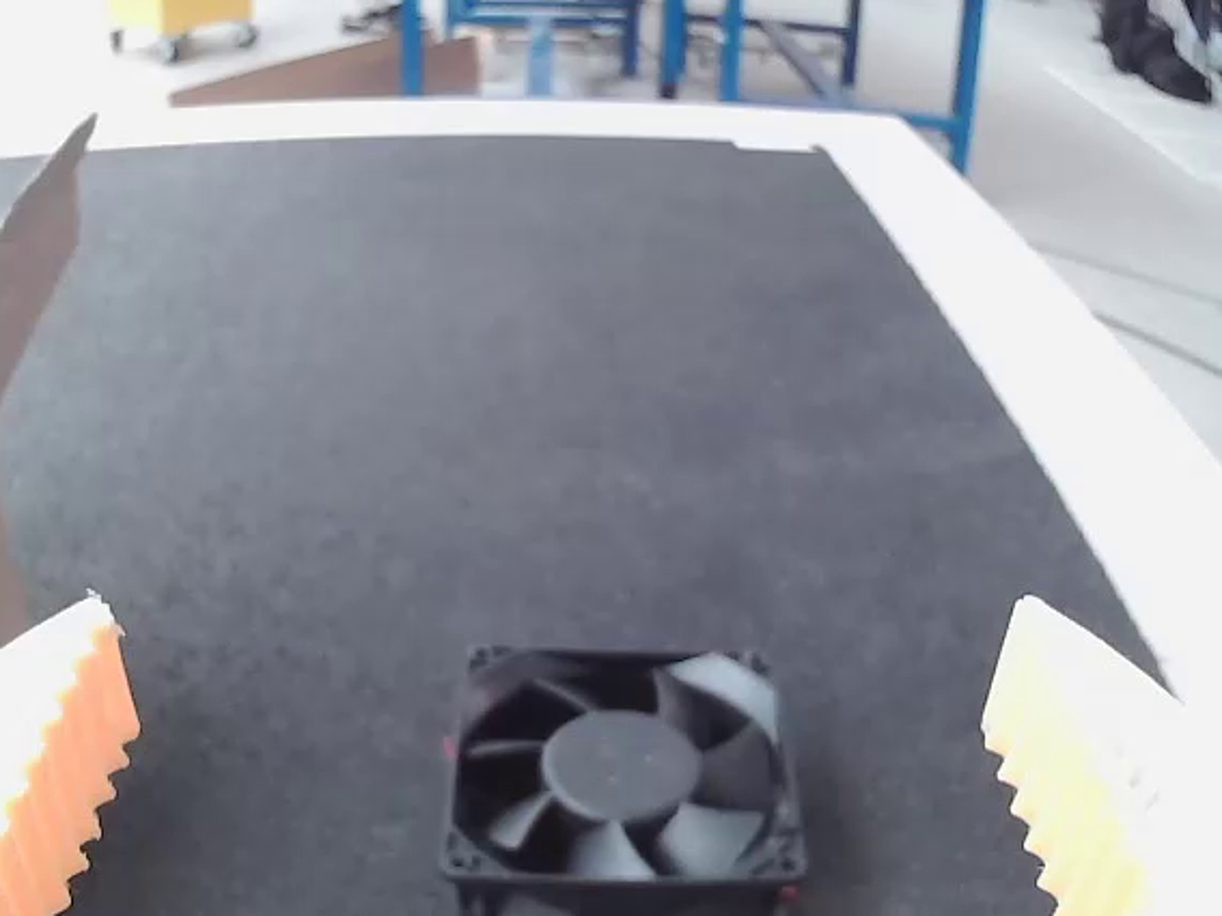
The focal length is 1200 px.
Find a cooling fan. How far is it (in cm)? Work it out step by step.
Location: (626, 809)
Edge pixels: (451, 794), (796, 794)
Span in pixels = 796 − 451 = 345 px
Real span ≈ 9.2 cm
Depth = focal length × real span / span in pixels = 1200 × 9.2 / 345 = 32.0 cm
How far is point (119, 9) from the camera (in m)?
4.447
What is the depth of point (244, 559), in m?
0.441
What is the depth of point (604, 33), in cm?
467.5
